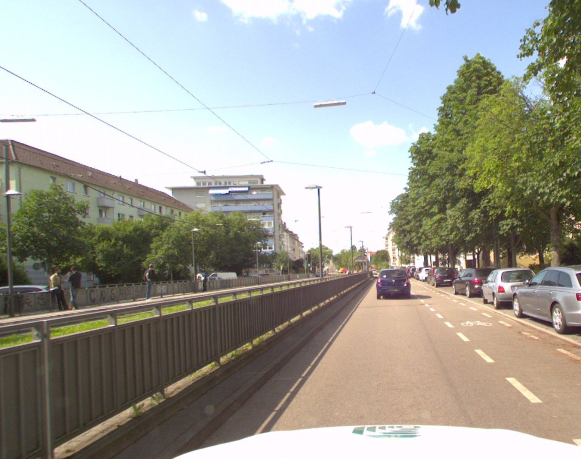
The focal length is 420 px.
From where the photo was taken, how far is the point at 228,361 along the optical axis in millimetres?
5968

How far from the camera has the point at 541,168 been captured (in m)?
14.0

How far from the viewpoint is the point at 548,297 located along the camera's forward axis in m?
8.47

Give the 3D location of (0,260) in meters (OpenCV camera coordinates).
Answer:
(-20.12, 2.44, 35.22)

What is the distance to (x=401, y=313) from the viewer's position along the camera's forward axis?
13290 millimetres

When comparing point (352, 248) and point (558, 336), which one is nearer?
point (558, 336)

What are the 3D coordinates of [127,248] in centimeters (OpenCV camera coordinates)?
(-1652, 221, 4913)

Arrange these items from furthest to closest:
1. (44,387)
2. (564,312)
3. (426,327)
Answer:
(426,327)
(564,312)
(44,387)

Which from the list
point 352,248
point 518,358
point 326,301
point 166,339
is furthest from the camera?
point 352,248

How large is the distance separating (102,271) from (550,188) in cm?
4666

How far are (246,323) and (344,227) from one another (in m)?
25.6

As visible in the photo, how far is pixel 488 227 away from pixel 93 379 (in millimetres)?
26795

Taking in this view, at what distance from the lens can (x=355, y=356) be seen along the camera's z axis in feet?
23.3

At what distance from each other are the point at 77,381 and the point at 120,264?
152 ft

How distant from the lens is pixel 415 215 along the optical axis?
156ft

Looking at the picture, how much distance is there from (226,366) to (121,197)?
69832 millimetres

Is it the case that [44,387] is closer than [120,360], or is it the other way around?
[44,387]

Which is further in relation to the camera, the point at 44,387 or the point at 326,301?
the point at 326,301

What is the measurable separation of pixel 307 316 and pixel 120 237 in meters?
41.2

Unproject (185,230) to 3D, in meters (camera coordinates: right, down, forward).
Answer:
(-10.74, 0.26, 48.89)

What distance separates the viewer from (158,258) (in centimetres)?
4679

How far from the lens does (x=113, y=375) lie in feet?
12.4

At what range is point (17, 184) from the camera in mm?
53315
